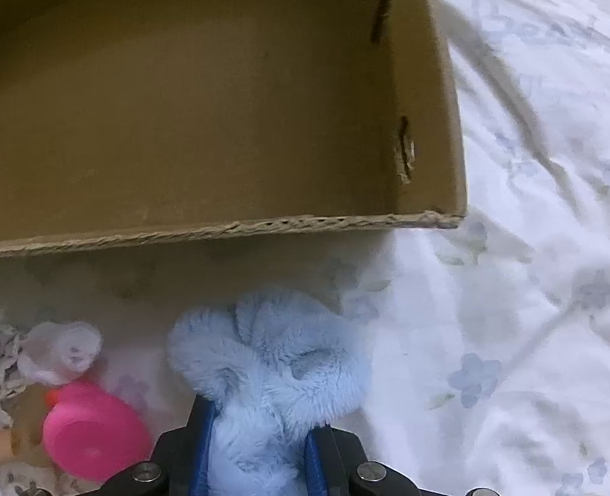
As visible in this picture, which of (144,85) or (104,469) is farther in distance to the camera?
(144,85)

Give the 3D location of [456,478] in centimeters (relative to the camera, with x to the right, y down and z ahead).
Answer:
(6.8, 9.3, 12.9)

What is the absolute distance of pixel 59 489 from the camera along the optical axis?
0.14 m

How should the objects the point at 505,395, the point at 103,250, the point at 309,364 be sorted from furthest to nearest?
the point at 103,250, the point at 505,395, the point at 309,364

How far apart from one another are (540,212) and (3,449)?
29.9 centimetres

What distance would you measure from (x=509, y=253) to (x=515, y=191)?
0.04 metres

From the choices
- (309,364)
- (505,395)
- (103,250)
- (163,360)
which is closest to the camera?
(309,364)

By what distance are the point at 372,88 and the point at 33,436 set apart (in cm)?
23.7

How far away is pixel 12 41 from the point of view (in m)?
0.19

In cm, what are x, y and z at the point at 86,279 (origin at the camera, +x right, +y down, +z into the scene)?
(-11.6, 1.4, 17.8)

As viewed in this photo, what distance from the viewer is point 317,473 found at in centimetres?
7.5

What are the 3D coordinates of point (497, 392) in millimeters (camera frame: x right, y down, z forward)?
(86, 58, 140)

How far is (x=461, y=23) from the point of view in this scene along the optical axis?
208 mm

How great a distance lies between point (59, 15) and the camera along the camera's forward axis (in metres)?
0.19

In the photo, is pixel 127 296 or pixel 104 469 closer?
pixel 104 469

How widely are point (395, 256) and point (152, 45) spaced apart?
177 millimetres

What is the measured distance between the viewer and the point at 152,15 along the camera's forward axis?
185 millimetres

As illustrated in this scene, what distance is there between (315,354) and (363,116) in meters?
0.12

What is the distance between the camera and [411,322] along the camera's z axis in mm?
157

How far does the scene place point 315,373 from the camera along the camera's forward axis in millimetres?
107

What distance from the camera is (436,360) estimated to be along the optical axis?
0.488 feet

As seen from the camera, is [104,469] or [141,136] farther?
[141,136]

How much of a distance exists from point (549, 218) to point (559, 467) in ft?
0.38
